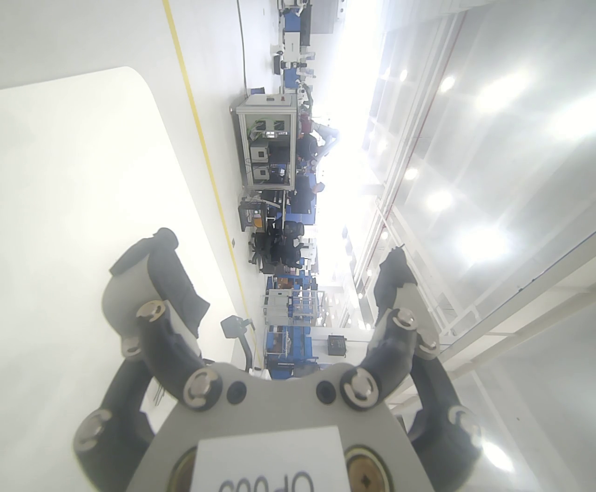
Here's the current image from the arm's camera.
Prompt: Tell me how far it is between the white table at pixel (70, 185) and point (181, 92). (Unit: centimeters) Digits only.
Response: 195.5

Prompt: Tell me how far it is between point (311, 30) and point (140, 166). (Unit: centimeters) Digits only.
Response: 851.5

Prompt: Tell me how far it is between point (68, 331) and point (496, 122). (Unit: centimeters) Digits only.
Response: 602.9

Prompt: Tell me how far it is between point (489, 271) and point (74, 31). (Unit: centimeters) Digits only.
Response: 584.1

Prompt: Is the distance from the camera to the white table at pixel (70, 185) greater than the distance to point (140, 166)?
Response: no

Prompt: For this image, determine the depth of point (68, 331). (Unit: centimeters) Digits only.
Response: 24.9

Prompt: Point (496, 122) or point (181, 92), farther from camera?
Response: point (496, 122)

